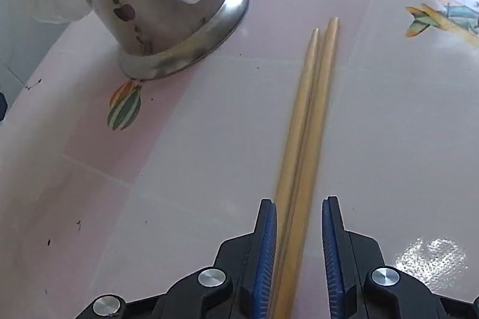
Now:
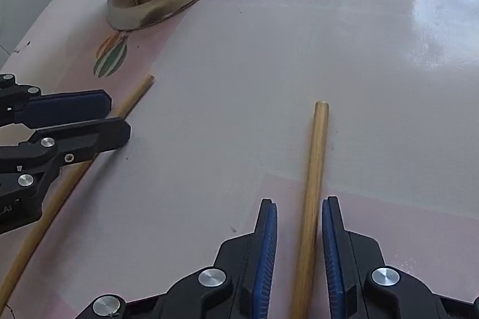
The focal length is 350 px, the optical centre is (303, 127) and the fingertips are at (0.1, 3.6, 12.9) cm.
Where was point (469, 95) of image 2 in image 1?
out of view
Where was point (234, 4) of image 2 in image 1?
[251, 59]
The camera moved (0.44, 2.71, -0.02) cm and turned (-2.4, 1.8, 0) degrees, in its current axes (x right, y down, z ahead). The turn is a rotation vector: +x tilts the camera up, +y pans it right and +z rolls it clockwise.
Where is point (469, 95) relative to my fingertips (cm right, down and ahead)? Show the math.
In image 1: out of view, so can't triangulate
Depth ≈ 14.2 cm
Right of the camera ≈ 7.4 cm
Down from the camera ≈ -1.4 cm
From the fingertips = (right, down, depth) - fingertips = (7.4, -1.4, 14.2) - (0.1, 3.6, 12.9) = (7.3, -5.0, 1.3) cm
Is that point where the fingertips would close? no
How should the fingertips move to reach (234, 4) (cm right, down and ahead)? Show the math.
In image 1: (251, 59)
Lens distortion: too large to triangulate
Depth ≈ 21.0 cm
Right of the camera ≈ -4.4 cm
Down from the camera ≈ -7.8 cm
From the fingertips = (right, down, depth) - fingertips = (-4.4, -7.8, 21.0) - (0.1, 3.6, 12.9) = (-4.5, -11.4, 8.1) cm
Is that point where the fingertips would close? no
